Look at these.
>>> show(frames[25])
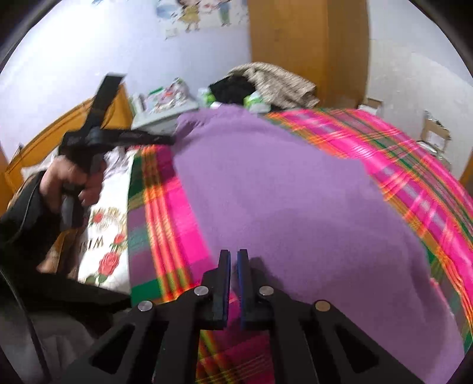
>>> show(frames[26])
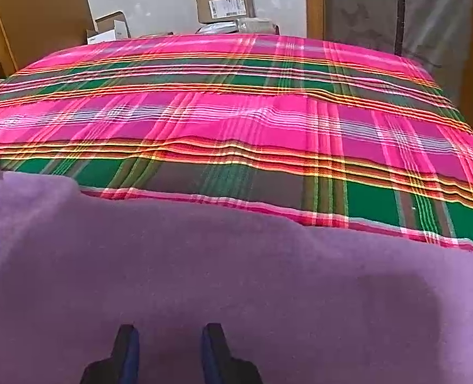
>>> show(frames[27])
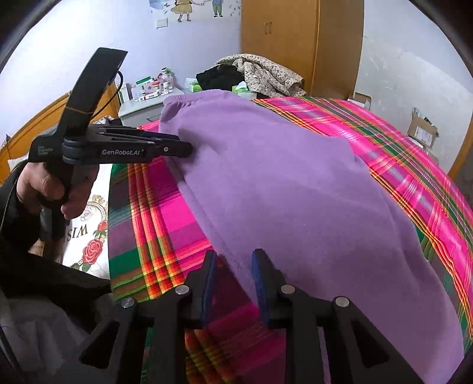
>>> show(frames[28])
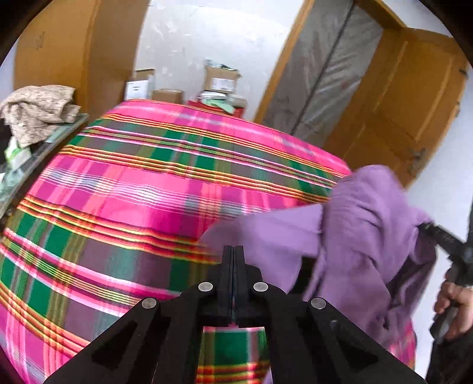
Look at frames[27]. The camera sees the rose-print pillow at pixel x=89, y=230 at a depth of 49 cm.
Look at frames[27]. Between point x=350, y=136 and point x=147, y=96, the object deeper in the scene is point x=147, y=96.
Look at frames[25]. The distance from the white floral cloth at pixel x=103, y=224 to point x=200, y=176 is 63 cm.
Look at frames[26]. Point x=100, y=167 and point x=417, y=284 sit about 23 cm from each other.
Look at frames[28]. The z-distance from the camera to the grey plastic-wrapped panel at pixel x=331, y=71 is 109 cm.
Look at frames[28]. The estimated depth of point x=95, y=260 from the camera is 14 cm.
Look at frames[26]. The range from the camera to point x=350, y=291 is 14 cm.
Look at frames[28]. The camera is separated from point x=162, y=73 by 93 cm.
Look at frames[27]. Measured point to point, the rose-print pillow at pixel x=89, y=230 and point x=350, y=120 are 87 cm apart.
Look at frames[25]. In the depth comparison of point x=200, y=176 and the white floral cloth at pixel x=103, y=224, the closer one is point x=200, y=176.
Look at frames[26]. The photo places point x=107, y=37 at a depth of 126 cm.
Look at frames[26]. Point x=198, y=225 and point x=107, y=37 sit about 139 cm from each other.
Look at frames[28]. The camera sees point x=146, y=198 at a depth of 22 cm.
